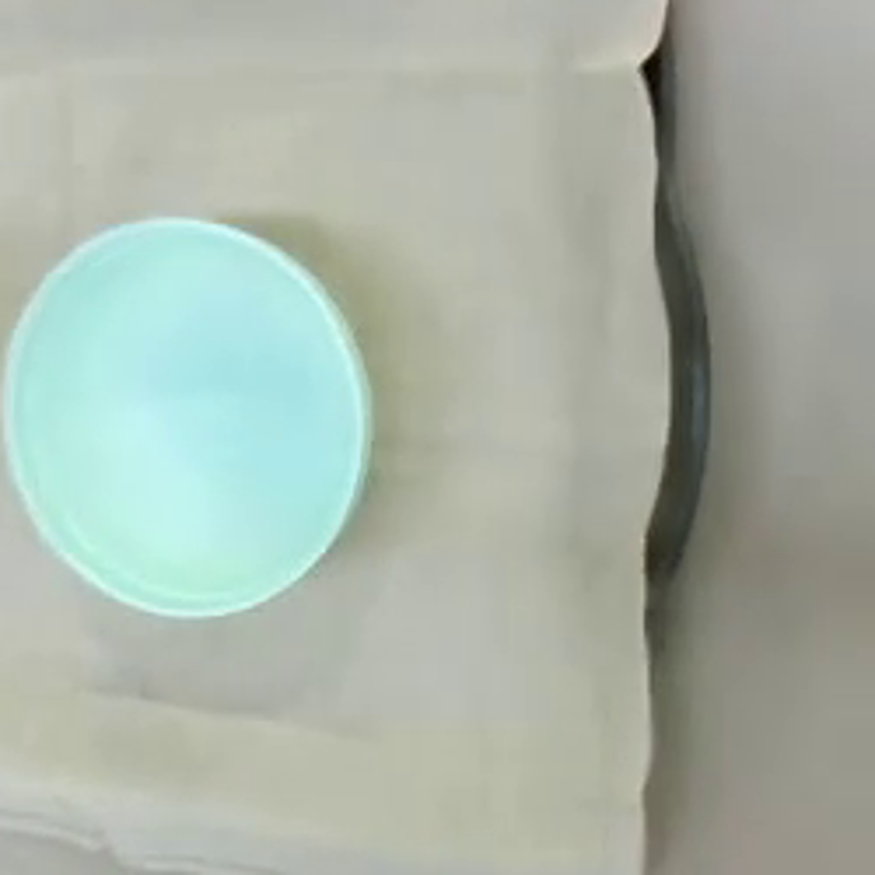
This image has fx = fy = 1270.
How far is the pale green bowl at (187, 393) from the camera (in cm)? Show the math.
Actual size ≈ 11.5 cm
Edges: (187, 222), (187, 617)
Size in pixels = 617 − 222 = 395 px
Distance from the camera = focal length × actual size / size in pixels = 1270 × 11.5 / 395 = 37.0 cm
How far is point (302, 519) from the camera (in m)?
0.365
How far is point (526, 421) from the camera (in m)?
0.367
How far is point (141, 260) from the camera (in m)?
0.364
